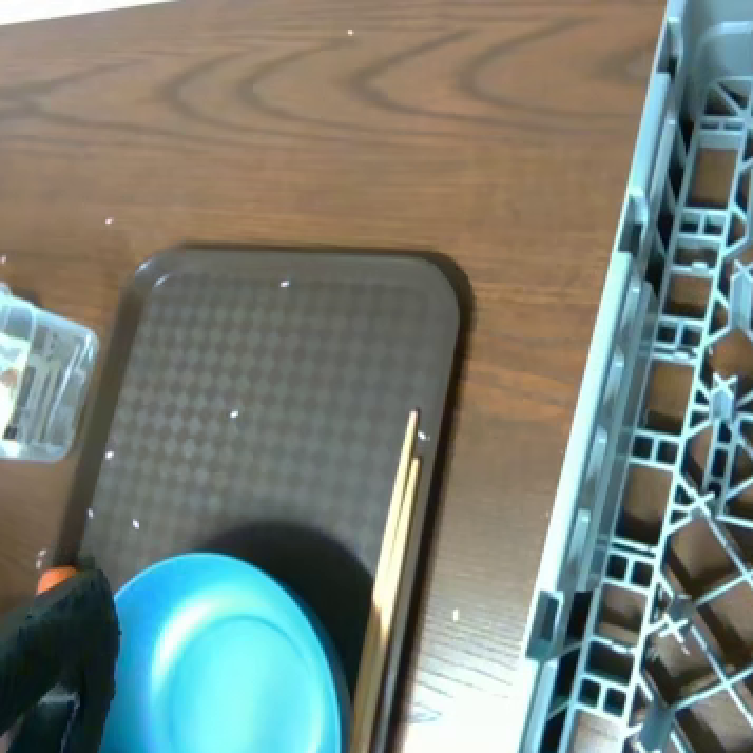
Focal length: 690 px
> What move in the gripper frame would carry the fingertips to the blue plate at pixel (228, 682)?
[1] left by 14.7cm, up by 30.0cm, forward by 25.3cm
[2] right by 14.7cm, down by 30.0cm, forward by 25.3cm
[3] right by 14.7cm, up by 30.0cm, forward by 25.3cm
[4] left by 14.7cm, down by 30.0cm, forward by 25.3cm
4
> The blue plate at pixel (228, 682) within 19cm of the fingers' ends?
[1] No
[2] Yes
1
